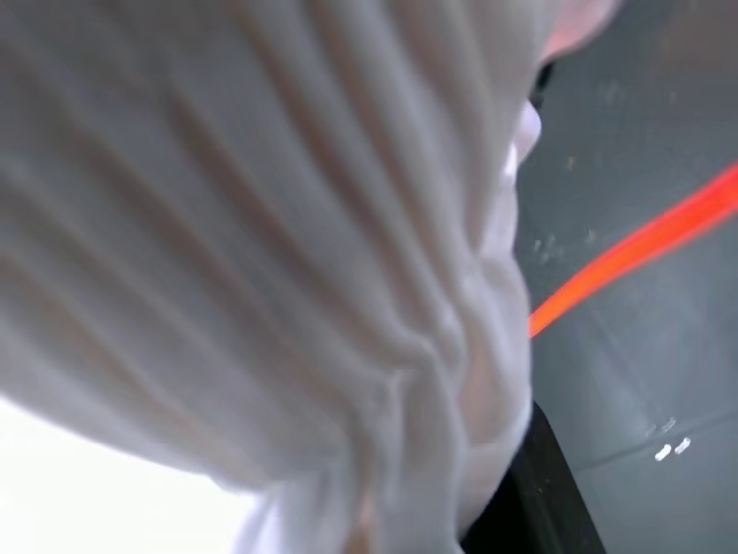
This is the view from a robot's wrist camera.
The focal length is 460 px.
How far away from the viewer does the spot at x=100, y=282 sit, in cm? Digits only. 6.7
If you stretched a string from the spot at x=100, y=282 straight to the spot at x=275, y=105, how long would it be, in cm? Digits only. 3.8
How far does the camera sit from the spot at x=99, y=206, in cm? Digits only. 6.8
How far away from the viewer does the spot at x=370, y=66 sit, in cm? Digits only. 7.5
